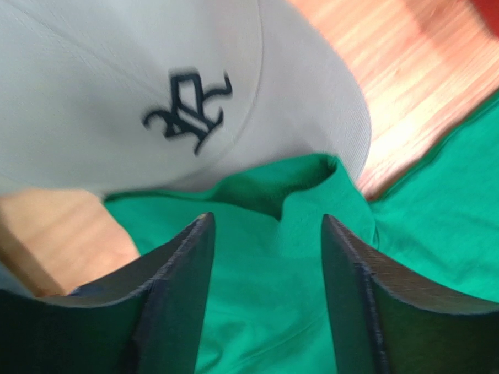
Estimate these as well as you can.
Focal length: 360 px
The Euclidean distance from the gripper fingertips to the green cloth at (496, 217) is twenty centimetres.
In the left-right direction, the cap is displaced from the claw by six centimetres to the left.
